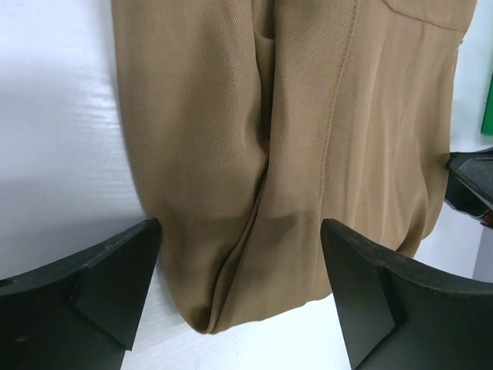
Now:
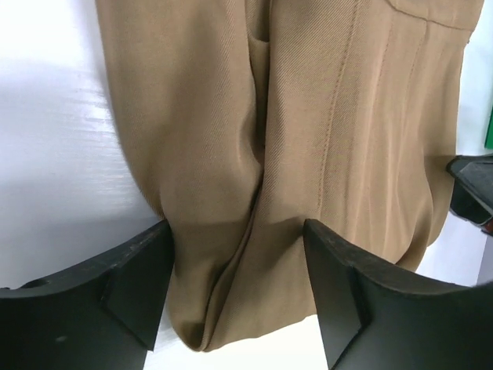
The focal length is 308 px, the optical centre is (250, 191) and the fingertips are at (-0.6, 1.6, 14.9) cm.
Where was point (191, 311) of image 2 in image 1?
[197, 297]
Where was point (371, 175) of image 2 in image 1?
[369, 168]
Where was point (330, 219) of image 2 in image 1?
[330, 207]
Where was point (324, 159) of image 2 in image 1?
[325, 150]
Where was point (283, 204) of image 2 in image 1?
[286, 191]
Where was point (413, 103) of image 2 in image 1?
[409, 99]
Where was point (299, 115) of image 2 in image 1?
[302, 108]
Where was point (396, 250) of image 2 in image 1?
[393, 239]
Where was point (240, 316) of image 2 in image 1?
[245, 300]
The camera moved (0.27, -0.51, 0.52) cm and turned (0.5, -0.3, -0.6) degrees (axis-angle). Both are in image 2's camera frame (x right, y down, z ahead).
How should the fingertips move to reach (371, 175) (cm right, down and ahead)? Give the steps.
Match in image 1: (369, 168)
Lens distortion: small
Corrected for the turn = (369, 168) rotated by (-0.5, 0.3, 0.6) degrees = (371, 172)
Parallax in y = 172 − 175 = -3 px, too small to triangulate
Depth by eye ≈ 19.8 cm
Right of the camera = (x − centre x) × depth / focal length = (371 − 250) × 19.8 / 308 = 7.8 cm
Down from the camera = (y − centre y) × depth / focal length = (175 − 191) × 19.8 / 308 = -1.0 cm
From the fingertips = (right, down, depth) − fingertips = (7.8, -1.0, 19.8) − (-0.6, 1.6, 14.9) = (8.4, -2.6, 4.9) cm
If I closed now, would that point be between the fingertips? no
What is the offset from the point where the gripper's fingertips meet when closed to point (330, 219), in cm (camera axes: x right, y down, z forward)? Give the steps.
Match in image 1: (330, 207)
Lens distortion: small
Corrected for the turn = (330, 207) rotated by (-0.5, 0.3, 0.6) degrees = (332, 211)
Parallax in y = 211 − 219 = -8 px, too small to triangulate
Depth by eye ≈ 16.1 cm
Right of the camera = (x − centre x) × depth / focal length = (330 − 250) × 16.1 / 308 = 4.2 cm
Down from the camera = (y − centre y) × depth / focal length = (219 − 191) × 16.1 / 308 = 1.5 cm
From the fingertips = (right, down, depth) − fingertips = (4.2, 1.5, 16.1) − (-0.6, 1.6, 14.9) = (4.8, -0.1, 1.2) cm
If I closed now, would that point be between the fingertips? maybe
